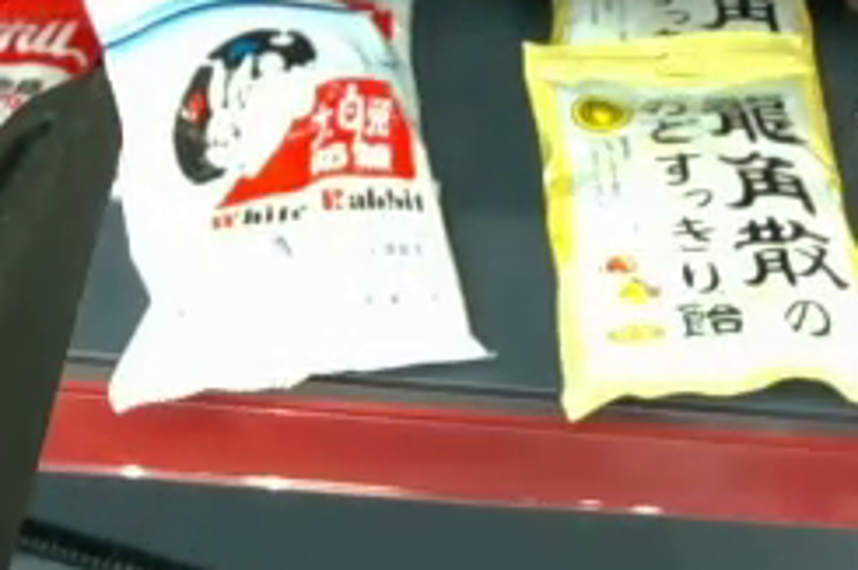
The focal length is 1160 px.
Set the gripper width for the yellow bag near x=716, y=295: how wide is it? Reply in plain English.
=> Side to side, the width of the yellow bag near x=716, y=295 is about 0.121 m.
